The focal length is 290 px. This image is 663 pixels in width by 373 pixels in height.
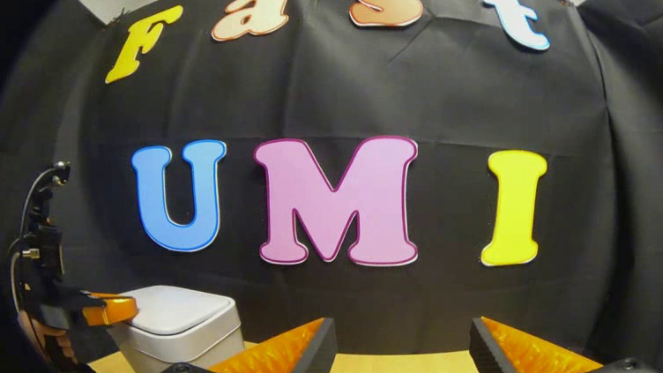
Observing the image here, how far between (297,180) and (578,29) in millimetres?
1183

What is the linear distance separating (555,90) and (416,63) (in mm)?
425

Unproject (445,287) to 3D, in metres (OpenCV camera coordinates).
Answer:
(0.268, 0.278, 0.603)

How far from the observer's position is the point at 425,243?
1.976 feet

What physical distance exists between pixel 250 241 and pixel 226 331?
292 mm

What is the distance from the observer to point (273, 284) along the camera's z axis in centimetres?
65.0

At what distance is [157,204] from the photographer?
655 millimetres

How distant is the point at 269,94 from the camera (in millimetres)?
645

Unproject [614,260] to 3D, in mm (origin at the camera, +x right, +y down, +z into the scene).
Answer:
(874, 263, 524)

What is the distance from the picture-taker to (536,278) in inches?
22.47

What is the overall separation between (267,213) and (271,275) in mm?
171

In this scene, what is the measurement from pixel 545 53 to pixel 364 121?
2.075 feet

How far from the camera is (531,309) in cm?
57.2

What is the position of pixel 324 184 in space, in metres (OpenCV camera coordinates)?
(-0.015, -0.004, 0.618)

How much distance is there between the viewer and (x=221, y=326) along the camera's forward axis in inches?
14.64

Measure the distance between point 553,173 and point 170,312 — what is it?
899 mm

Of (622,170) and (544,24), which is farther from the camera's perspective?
(544,24)

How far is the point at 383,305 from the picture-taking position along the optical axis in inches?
24.58

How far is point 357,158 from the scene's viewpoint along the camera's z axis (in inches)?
24.03
